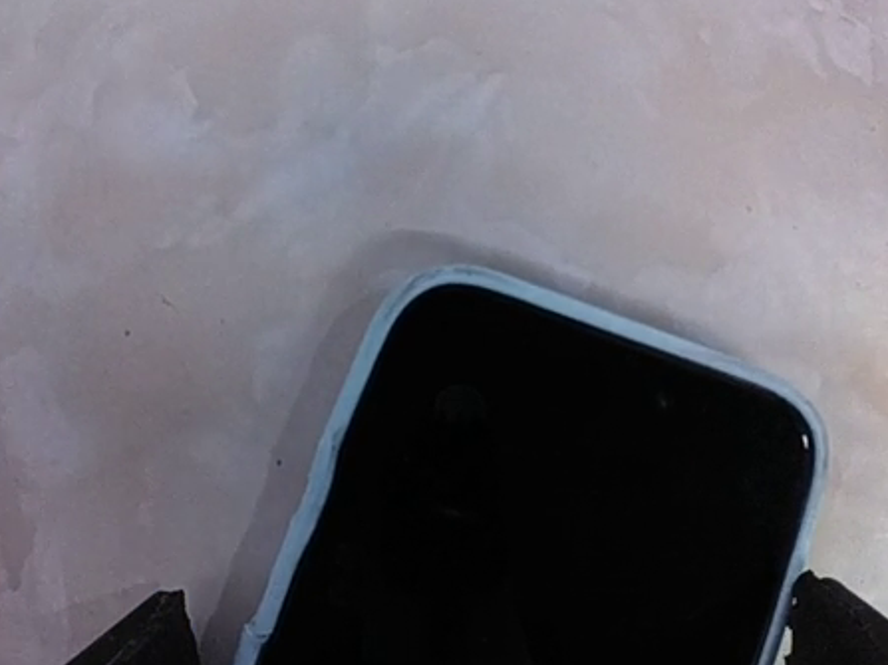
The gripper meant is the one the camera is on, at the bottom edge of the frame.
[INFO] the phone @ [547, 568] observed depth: 4 inches
